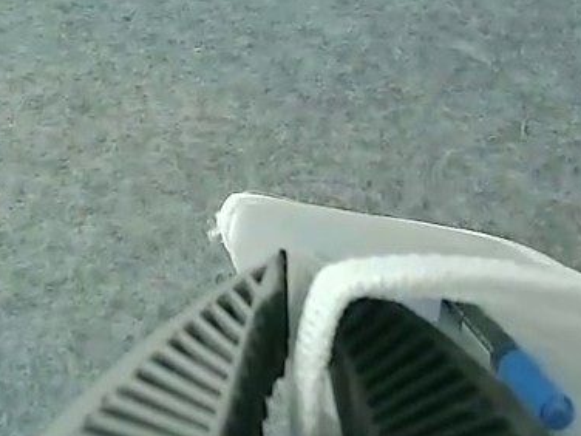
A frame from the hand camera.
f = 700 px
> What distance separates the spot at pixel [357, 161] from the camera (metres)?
The depth is 0.320m.
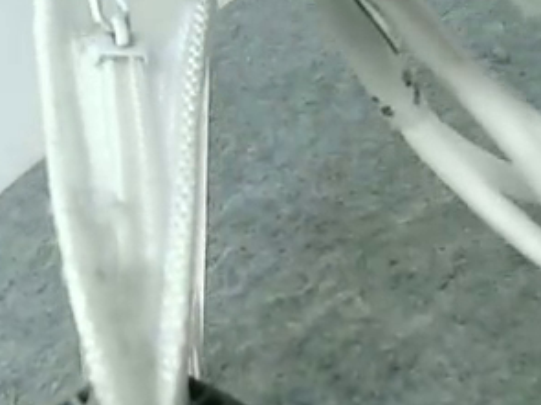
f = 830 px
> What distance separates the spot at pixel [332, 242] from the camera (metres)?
The depth is 0.317m.
